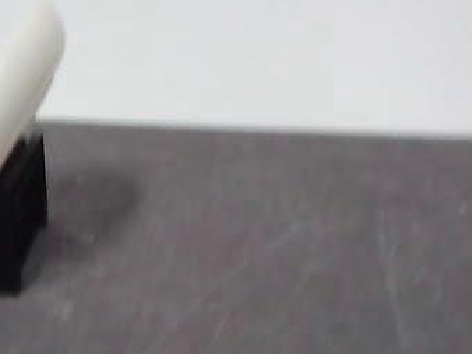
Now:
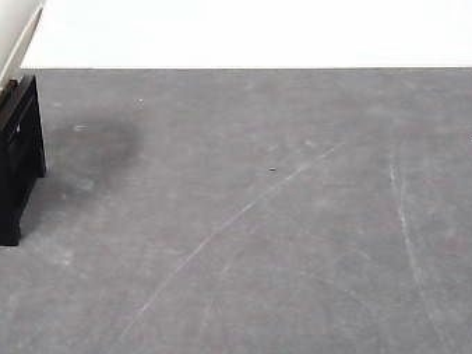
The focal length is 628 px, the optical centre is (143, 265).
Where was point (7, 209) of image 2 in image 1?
[10, 260]
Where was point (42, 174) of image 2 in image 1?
[45, 225]
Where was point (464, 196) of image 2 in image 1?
[450, 264]
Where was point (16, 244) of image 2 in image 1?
[17, 294]
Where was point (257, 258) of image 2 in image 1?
[251, 317]
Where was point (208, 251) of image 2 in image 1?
[204, 308]
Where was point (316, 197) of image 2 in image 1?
[308, 259]
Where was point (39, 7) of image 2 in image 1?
[52, 73]
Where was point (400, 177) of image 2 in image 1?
[389, 242]
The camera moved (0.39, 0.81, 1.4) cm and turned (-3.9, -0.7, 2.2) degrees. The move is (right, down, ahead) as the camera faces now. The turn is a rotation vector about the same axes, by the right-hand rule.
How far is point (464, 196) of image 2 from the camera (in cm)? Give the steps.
In image 1: (450, 264)
Lens distortion: small
Without the rotation = (450, 264) rotated by (3.9, 0.7, -2.2) degrees = (459, 209)
Shift in y = 209 - 196 = 13 px
Pixels from centre = 209 - 265 = -56 px
Depth = (focal length × move down - pixels from centre × move ahead) / shift = (628 × 0.81 - (-56) × 1.4) / 13 = (508.68 - (-78.4)) / 13 = 587.08 / 13 = 45.2 cm
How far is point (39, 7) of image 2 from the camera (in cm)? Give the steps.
In image 1: (52, 73)
Lens distortion: small
Without the rotation = (52, 73) rotated by (3.9, 0.7, -2.2) degrees = (49, 29)
Shift in y = 29 - 7 = 22 px
Pixels from centre = 29 - 265 = -236 px
Depth = (focal length × move down - pixels from centre × move ahead) / shift = (628 × 0.81 - (-236) × 1.4) / 22 = (508.68 - (-330.4)) / 22 = 839.08 / 22 = 38.1 cm
